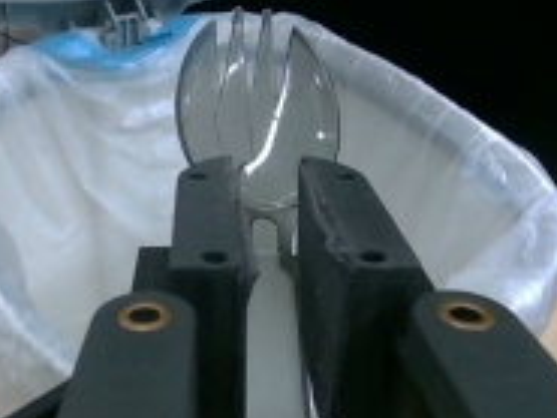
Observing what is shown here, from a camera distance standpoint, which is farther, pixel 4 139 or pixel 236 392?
pixel 4 139

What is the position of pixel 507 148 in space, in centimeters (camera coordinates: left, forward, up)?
(-8.1, 24.2, 2.2)

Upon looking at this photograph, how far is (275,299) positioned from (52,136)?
214 millimetres

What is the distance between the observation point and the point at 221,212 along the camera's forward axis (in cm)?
9.4

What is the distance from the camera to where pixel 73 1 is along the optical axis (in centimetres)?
27.5

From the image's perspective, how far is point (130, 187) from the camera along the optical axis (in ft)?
1.037

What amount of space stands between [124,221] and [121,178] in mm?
23

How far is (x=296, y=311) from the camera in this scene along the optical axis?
97 millimetres

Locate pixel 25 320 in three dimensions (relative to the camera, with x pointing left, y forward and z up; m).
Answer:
(0.061, 0.155, -0.027)

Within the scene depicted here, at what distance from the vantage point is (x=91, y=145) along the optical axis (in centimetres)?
29.6

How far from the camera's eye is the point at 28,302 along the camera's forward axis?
16.6 centimetres

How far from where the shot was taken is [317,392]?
3.53 inches

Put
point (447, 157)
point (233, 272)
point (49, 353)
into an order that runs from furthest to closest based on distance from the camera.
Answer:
point (447, 157) → point (49, 353) → point (233, 272)

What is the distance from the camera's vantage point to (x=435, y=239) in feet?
0.867

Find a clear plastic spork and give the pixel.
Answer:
(263, 115)

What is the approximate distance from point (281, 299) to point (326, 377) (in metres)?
0.016

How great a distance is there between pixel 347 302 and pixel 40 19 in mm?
239
